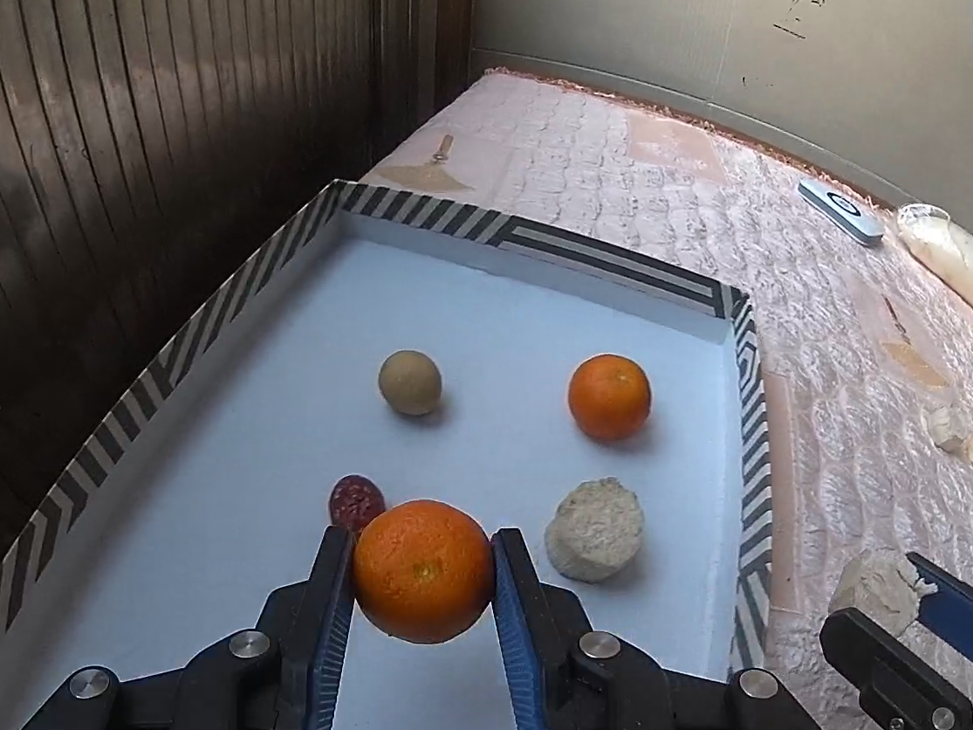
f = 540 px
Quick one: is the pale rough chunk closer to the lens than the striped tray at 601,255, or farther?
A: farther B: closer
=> B
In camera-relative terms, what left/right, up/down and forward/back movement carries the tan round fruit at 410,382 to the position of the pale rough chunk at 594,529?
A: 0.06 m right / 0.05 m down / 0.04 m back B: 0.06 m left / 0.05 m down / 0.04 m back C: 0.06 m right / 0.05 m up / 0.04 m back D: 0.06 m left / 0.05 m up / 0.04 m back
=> A
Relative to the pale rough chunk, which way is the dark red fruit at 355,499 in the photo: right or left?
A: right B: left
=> B
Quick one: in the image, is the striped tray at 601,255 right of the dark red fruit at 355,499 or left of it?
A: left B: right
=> B
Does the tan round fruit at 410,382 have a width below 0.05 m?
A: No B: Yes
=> B
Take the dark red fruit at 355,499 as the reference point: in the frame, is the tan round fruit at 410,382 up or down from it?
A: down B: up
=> B
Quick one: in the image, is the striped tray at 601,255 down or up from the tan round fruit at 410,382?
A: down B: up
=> B
